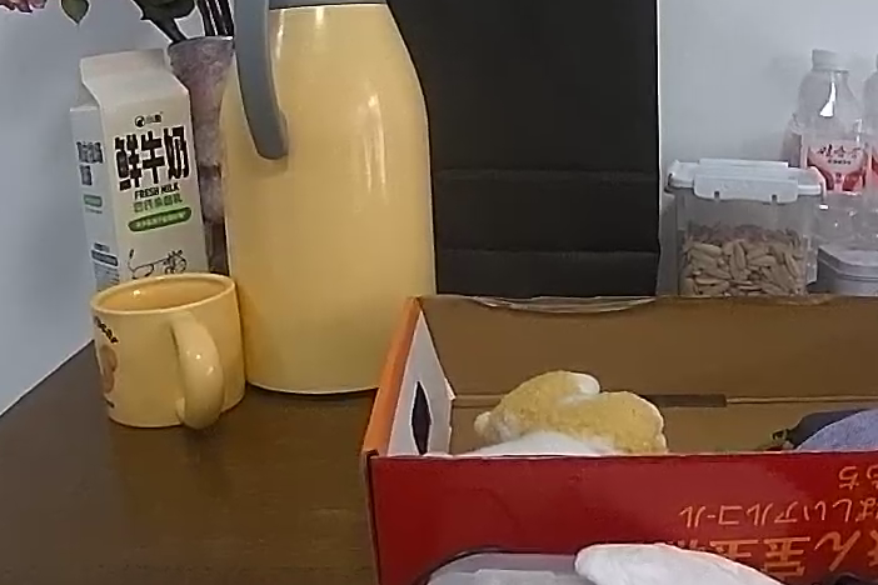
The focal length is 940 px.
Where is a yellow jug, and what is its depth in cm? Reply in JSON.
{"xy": [324, 106], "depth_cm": 53.9}
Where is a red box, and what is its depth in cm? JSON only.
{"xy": [727, 371], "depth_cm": 56.1}
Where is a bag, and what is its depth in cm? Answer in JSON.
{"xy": [525, 16], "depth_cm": 64.6}
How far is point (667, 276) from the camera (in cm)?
73.4
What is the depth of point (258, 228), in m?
0.570
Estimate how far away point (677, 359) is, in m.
0.560
